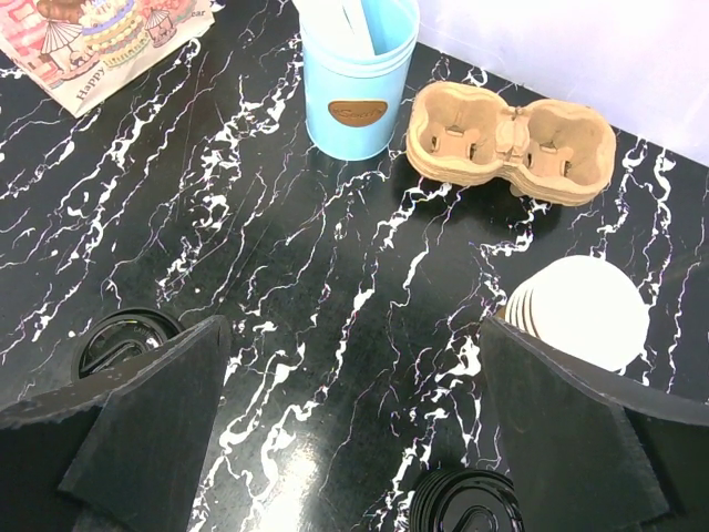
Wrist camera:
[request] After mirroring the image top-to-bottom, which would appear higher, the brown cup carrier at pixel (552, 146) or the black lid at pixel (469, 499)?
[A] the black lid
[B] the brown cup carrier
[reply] A
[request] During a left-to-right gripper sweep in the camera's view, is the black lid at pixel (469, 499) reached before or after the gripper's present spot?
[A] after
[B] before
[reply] A
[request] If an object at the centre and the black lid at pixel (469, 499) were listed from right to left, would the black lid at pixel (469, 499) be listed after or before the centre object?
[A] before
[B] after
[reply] A
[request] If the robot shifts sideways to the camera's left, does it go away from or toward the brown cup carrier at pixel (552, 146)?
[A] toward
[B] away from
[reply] B
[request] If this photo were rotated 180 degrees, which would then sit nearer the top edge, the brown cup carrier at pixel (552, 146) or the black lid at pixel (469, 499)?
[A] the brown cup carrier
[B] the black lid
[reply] B
